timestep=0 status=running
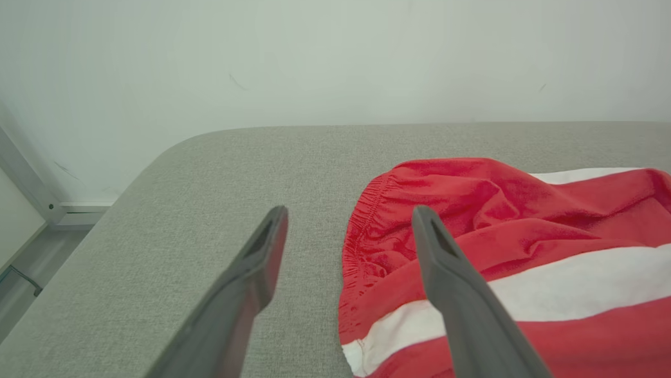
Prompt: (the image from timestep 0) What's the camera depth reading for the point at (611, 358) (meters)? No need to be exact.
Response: 0.14

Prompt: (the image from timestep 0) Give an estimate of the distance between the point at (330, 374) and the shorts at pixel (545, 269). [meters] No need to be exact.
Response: 0.14

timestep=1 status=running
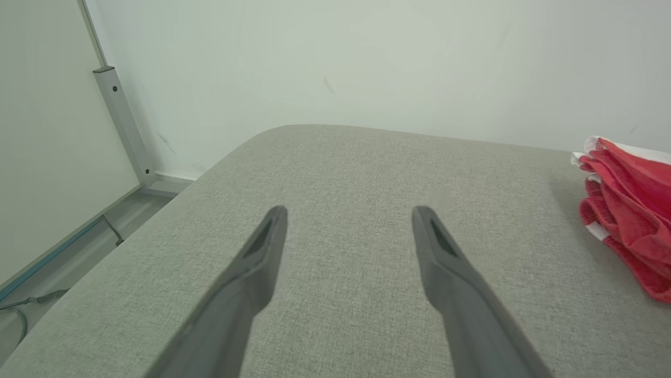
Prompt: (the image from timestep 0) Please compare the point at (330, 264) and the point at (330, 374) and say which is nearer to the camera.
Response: point at (330, 374)

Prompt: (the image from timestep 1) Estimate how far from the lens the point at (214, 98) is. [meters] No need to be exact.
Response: 0.68

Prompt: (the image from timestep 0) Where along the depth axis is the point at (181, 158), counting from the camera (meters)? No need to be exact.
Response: 0.40

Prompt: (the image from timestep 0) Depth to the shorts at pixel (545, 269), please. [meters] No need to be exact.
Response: 0.17

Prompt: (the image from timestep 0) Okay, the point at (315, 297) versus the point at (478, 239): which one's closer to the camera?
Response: point at (478, 239)

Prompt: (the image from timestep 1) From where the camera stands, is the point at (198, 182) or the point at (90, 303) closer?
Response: point at (90, 303)

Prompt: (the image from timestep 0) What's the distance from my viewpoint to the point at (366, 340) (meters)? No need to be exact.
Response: 0.18

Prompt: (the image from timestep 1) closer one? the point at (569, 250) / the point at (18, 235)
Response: point at (569, 250)

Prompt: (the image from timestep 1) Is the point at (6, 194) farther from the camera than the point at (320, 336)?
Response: Yes

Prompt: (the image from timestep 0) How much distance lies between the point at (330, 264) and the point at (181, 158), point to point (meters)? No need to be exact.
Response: 0.27

